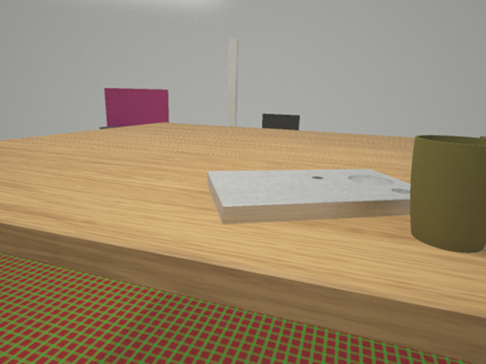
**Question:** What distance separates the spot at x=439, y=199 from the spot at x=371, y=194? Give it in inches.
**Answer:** 3 inches.

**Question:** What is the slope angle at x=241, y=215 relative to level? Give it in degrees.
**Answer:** 90°.

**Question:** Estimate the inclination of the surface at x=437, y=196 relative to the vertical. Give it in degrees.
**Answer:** 6°.

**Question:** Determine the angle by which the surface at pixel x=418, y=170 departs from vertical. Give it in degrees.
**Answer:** 4°.

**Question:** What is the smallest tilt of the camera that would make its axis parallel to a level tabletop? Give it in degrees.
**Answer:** 15°.

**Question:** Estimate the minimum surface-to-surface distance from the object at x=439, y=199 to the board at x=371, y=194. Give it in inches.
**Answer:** 1 inch.

